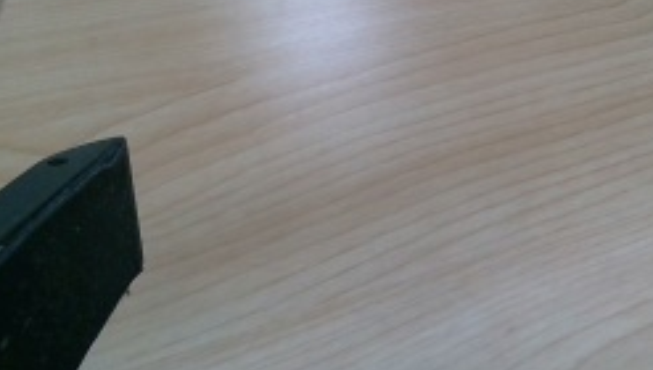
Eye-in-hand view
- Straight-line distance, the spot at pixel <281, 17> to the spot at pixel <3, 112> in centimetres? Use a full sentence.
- As the crow flies, the spot at pixel <281, 17> to the spot at pixel <3, 112> is 9.8 centimetres.
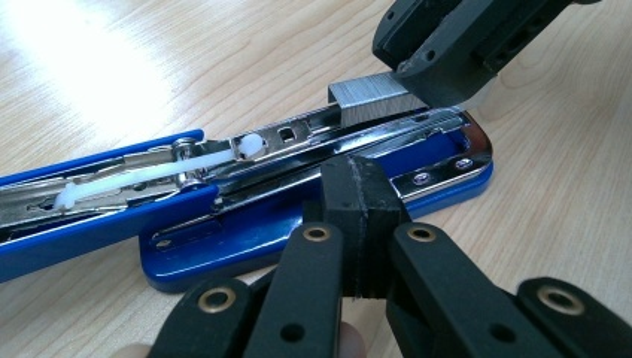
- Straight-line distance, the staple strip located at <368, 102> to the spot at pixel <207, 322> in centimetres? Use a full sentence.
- As the crow flies, the staple strip located at <368, 102> to the spot at pixel <207, 322> is 7.9 centimetres.
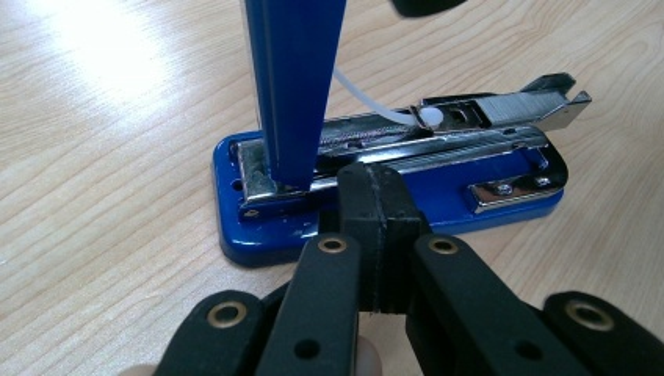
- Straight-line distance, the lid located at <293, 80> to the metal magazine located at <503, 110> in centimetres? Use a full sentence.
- As the crow flies, the lid located at <293, 80> to the metal magazine located at <503, 110> is 8.5 centimetres.
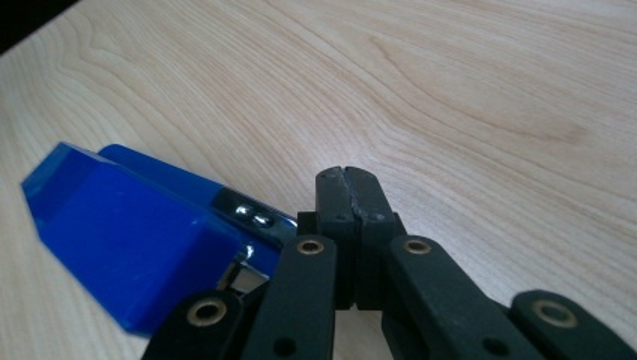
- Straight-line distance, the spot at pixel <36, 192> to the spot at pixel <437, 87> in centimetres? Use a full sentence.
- As the crow flies, the spot at pixel <36, 192> to the spot at pixel <437, 87> is 15.7 centimetres.
